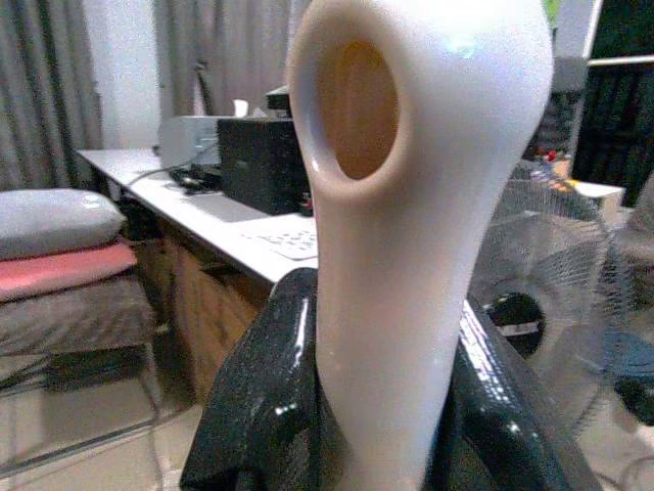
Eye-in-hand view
The point at <218, 194> has a depth from the camera of 1.017 m.
Given the point at <539, 283> and the point at <241, 207>, the farther one from the lens is the point at <241, 207>.
Along the optical axis, the point at <234, 264> is offset behind the point at <315, 375> by 0.567 m.
